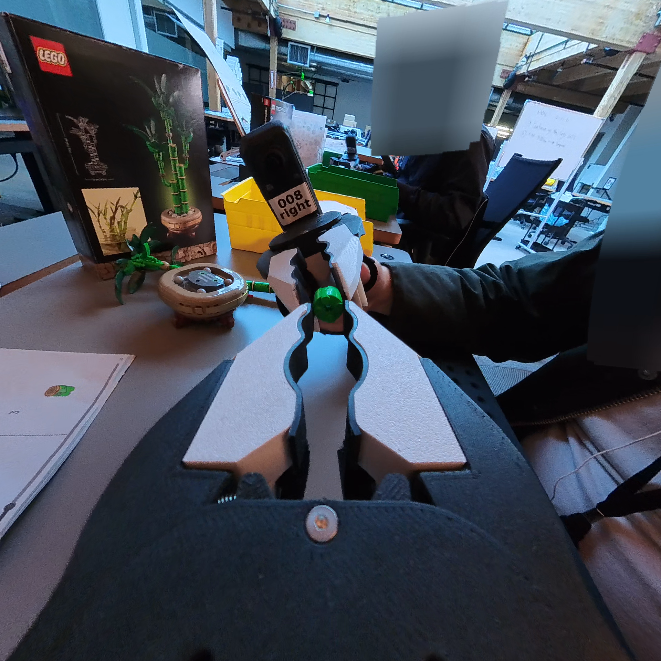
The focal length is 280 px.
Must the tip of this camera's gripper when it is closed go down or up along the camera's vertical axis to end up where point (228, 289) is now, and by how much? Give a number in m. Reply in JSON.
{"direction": "up", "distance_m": 0.035}

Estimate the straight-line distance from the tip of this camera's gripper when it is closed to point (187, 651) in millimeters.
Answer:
130

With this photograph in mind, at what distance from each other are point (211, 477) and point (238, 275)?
336 mm

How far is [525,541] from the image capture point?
0.051 metres

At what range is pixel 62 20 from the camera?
12.061ft

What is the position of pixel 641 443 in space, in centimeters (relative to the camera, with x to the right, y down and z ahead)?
(27.3, 9.9, 24.3)

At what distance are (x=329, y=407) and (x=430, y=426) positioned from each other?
223 millimetres

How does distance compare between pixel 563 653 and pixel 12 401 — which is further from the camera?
pixel 12 401

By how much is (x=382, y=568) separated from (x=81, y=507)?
0.237 m

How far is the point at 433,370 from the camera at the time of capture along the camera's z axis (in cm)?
9.0

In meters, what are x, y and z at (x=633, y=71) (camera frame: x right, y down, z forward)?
(4.482, -3.830, 4.105)

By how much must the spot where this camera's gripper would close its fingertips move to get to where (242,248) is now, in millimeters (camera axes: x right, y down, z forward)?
(-178, -152, 411)

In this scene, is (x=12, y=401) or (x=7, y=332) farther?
(x=7, y=332)

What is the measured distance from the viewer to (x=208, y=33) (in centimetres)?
473.3

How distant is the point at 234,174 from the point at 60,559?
1206mm

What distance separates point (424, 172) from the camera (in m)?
1.015

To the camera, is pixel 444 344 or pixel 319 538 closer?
pixel 319 538

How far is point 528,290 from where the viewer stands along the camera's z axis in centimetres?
36.0

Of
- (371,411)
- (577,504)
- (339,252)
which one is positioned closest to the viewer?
(371,411)

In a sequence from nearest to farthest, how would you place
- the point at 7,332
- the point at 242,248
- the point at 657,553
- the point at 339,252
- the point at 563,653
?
1. the point at 563,653
2. the point at 339,252
3. the point at 657,553
4. the point at 7,332
5. the point at 242,248

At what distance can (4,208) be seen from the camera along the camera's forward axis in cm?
204.5

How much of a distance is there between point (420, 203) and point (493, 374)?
728mm

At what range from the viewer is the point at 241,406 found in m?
0.078

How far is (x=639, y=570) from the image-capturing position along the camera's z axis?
0.219 m

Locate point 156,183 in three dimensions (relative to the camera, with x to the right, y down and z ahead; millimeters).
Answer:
(-248, -209, 395)

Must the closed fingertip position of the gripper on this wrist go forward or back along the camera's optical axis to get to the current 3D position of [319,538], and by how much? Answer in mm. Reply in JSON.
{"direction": "back", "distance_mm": 99}

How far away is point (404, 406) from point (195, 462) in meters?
0.055
